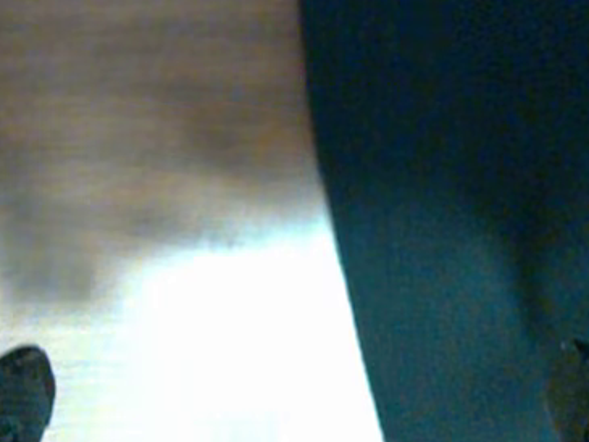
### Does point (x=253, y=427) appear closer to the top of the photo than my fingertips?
No.

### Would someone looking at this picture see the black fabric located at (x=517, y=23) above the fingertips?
Yes.

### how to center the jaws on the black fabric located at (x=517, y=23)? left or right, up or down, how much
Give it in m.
right by 0.039 and up by 0.057

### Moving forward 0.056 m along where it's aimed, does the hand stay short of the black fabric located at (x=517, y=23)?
No.

